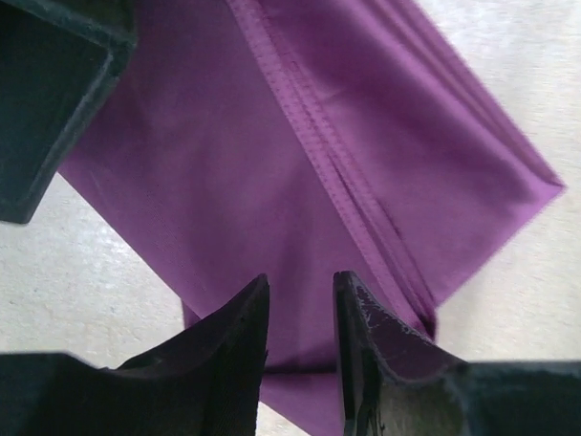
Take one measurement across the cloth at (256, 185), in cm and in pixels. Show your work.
Physical size ≈ 15.0 cm
Edge pixels: (160, 276), (430, 23)
Size in pixels = √((430 - 160)² + (276 - 23)²) = 370 px
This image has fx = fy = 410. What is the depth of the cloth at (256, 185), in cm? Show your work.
Depth = focal length · physical size / size in pixels = 410 · 15.0 / 370 = 16.6 cm
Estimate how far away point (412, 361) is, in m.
0.074
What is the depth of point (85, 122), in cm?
9.4
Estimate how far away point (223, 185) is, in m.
0.166
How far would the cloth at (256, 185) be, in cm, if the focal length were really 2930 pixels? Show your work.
Depth = focal length · physical size / size in pixels = 2930 · 15.0 / 370 = 118.8 cm
